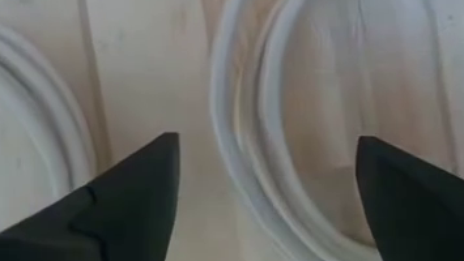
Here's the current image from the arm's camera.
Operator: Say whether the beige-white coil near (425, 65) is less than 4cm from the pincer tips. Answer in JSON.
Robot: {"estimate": false}
